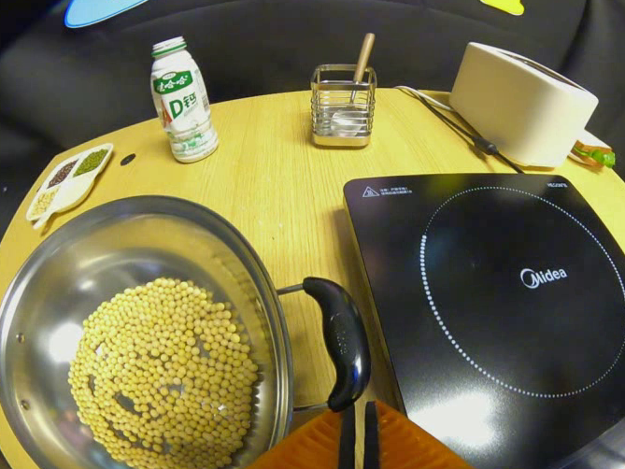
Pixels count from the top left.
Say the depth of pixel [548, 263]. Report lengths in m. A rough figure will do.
Around 0.17 m.
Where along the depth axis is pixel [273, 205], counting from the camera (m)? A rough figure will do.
Around 0.31 m.
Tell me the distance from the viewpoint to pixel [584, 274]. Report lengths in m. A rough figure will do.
Around 0.16 m.
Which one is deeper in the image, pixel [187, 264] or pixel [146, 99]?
Pixel [146, 99].
